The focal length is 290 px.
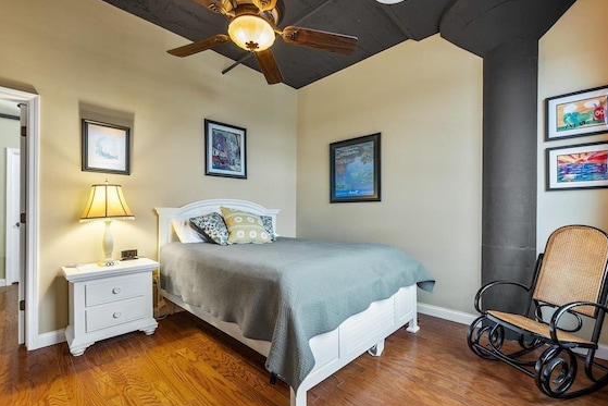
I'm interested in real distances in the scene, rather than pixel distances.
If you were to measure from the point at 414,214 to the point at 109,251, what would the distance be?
3.03m

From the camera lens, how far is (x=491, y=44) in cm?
246

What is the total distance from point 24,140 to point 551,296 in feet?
14.2

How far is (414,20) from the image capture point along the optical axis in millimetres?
2762

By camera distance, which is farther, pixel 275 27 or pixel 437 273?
pixel 437 273

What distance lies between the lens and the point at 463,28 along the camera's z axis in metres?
2.38

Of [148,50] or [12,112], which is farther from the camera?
[12,112]

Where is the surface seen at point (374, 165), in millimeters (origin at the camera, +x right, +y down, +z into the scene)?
(867, -444, 3471)

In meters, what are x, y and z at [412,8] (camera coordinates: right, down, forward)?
(0.98, -1.73, 2.59)

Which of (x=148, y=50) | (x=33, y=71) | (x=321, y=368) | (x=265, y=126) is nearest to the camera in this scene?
(x=321, y=368)

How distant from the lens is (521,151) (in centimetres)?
236

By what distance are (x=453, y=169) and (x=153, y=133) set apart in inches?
123

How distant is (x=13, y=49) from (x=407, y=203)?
3765 millimetres

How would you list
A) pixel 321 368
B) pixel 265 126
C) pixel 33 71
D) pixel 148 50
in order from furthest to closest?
pixel 265 126 > pixel 148 50 > pixel 33 71 > pixel 321 368

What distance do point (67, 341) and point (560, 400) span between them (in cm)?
350

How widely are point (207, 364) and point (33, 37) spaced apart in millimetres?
2983

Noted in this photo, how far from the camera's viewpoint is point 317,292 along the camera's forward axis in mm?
1618

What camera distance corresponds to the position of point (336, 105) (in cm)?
399

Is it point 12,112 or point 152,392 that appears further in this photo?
point 12,112

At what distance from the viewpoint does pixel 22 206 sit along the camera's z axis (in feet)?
8.09

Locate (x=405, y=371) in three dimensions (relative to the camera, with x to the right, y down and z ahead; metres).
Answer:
(0.72, 1.19, 1.95)

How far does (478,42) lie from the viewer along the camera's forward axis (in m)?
2.49

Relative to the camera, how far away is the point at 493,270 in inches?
96.5
